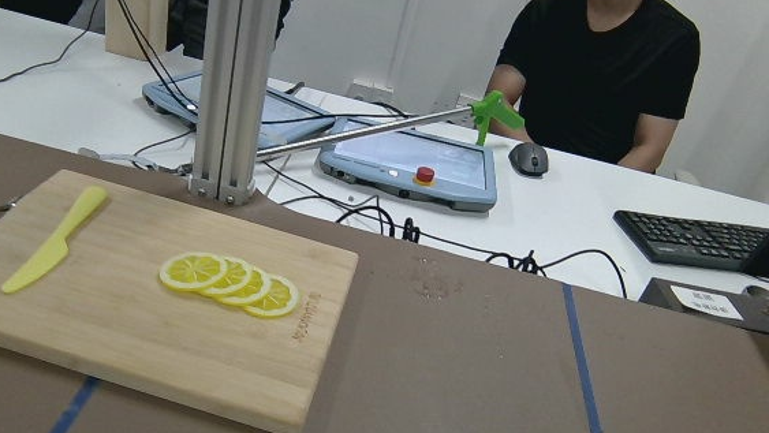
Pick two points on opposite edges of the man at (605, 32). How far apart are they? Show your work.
Actual size ≈ 43.5 cm
Edge pixels: (522, 11), (698, 56)
Size in the image = sqrt((698 - 522)^2 + (56 - 11)^2) = 182 px
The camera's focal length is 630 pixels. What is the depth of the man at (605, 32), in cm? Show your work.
Distance = focal length * actual size / size in the image = 630 * 43.5 / 182 = 150.6 cm
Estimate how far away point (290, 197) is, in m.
0.95
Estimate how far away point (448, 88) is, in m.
2.52
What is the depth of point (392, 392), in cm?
52.1
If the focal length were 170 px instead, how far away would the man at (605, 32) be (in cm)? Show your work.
Distance = focal length * actual size / size in the image = 170 * 43.5 / 182 = 40.6 cm
